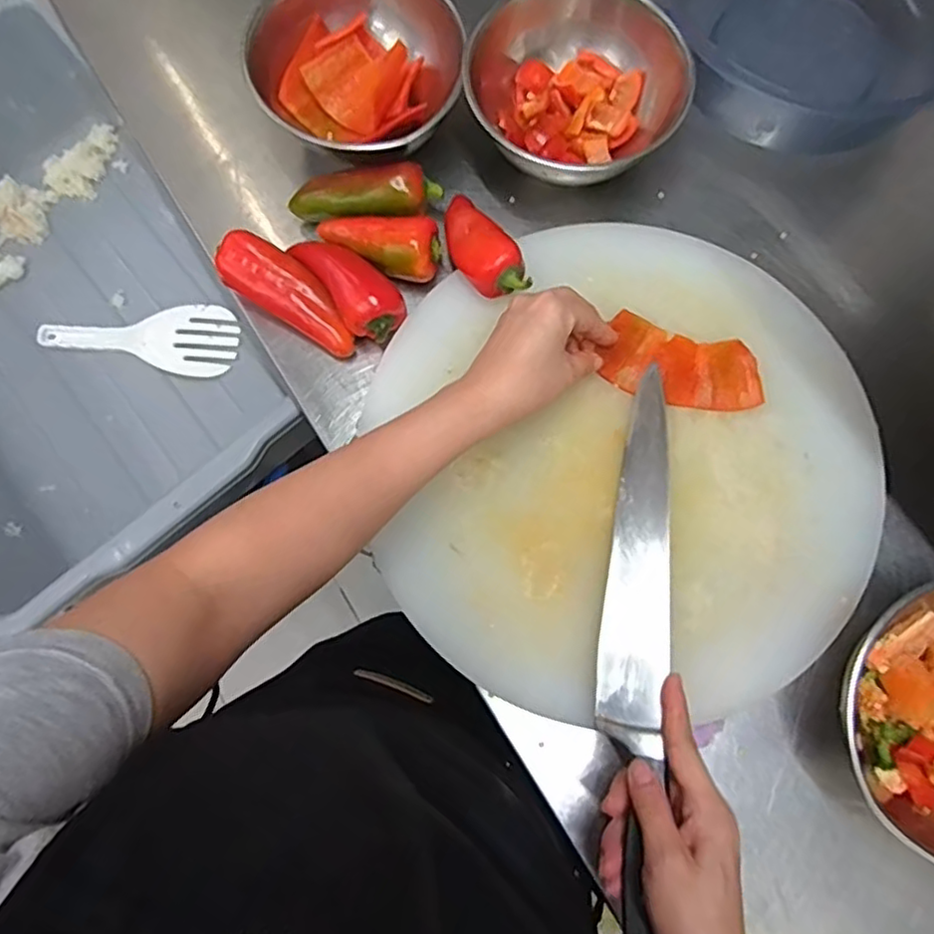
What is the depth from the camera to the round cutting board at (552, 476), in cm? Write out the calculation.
Edge pixels: (358, 426), (879, 429)
Real size across the line of sight ≈ 37.7 cm
Apparent size = √((879 − 358)² + (429 − 426)²) = 521 px
Focal length ≈ 640 px
Distance from the camera = focal length × real size ÷ apparent size = 640 × 37.7 ÷ 521 = 46.3 cm
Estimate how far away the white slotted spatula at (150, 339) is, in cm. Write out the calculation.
Edge pixels: (36, 341), (240, 341)
Real size across the line of sight ≈ 25.4 cm
Apparent size = 240 − 36 = 204 px
Distance from the camera = focal length × real size ÷ apparent size = 640 × 25.4 ÷ 204 = 79.7 cm
